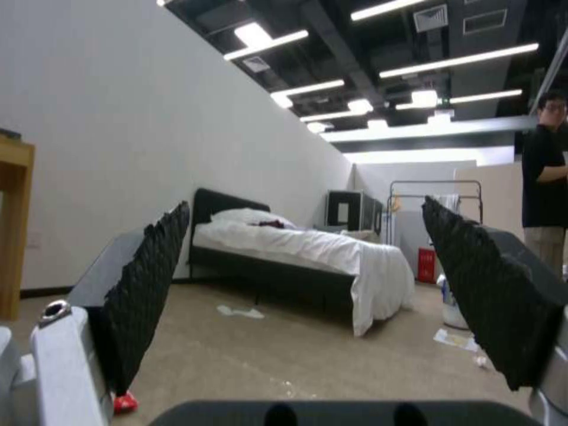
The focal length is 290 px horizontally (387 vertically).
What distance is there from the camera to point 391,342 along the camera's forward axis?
2.05m

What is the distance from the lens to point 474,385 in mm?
1533

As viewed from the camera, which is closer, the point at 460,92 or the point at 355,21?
the point at 355,21

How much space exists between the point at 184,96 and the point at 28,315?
203.2cm

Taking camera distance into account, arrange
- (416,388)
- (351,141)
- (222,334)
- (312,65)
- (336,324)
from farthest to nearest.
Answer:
(351,141) → (312,65) → (336,324) → (222,334) → (416,388)

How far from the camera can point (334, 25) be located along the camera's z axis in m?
5.20

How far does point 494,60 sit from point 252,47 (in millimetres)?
4981

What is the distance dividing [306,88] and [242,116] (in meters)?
4.07

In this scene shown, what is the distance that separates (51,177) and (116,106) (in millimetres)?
690

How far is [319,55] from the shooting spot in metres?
6.50

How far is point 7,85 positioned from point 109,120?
648 millimetres

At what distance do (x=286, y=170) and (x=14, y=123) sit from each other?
11.085 ft

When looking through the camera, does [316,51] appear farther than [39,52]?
Yes

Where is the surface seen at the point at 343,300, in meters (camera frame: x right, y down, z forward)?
(0.448, 0.514, 2.213)

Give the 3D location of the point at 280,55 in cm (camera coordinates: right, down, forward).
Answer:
(-11.2, -272.3, 664.2)

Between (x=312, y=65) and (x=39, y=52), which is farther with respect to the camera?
(x=312, y=65)

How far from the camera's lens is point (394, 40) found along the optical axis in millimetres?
6019

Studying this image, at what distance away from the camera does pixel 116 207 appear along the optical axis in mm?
2540

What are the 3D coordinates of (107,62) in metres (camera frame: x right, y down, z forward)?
(-1.534, -0.970, 2.455)

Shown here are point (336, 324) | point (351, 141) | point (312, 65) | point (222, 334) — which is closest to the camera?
point (222, 334)

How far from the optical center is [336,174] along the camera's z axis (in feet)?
21.19

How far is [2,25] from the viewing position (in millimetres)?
1910

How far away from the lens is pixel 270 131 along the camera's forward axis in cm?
437.0
